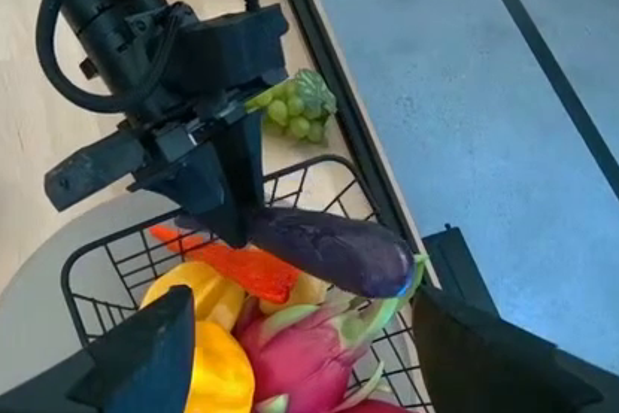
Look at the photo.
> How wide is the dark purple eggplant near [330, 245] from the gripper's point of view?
3.4 centimetres.
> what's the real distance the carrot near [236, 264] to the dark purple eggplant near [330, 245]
14.1 centimetres.
